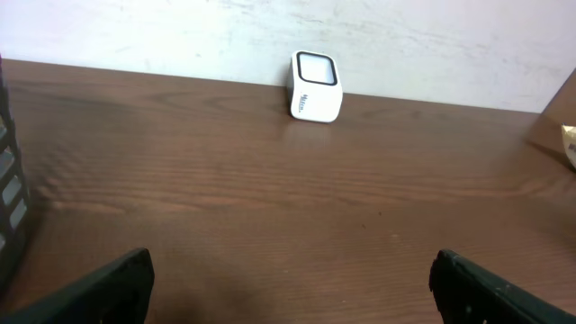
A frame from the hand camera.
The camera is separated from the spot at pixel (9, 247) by 20 centimetres.
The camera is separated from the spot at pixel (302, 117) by 51 centimetres.
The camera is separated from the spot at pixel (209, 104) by 49 centimetres.
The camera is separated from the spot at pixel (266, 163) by 40 centimetres.
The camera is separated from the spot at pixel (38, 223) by 25 centimetres.
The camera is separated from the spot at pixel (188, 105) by 47 centimetres.
